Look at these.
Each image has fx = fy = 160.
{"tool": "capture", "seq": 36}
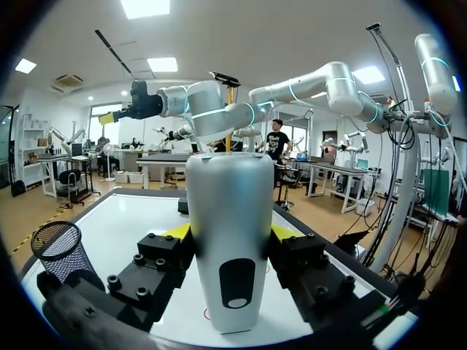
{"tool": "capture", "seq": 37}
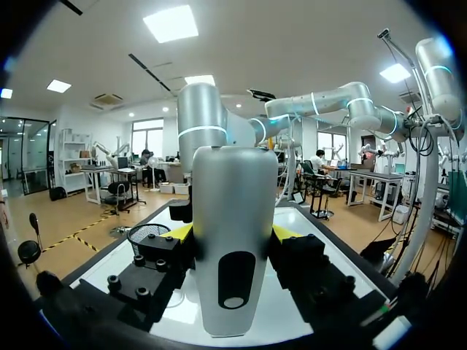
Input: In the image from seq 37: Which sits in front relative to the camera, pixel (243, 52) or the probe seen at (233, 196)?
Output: The probe seen at (233, 196).
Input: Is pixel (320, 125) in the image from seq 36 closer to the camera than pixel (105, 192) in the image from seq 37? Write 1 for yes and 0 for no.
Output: 0
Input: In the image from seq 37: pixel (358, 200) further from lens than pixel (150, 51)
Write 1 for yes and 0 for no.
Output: 1
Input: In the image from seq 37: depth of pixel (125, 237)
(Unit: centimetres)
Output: About 34 centimeters.
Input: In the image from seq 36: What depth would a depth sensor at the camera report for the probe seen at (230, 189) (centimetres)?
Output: About 8 centimeters.
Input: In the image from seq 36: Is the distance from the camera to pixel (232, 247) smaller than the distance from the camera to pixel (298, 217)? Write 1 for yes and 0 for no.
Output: 1
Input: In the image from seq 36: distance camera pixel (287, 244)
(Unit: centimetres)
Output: About 8 centimeters.
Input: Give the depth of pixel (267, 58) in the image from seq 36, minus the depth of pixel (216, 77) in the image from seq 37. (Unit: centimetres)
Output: -59 centimeters.
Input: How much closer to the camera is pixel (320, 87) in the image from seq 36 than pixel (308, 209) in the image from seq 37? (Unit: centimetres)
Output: 153 centimeters.
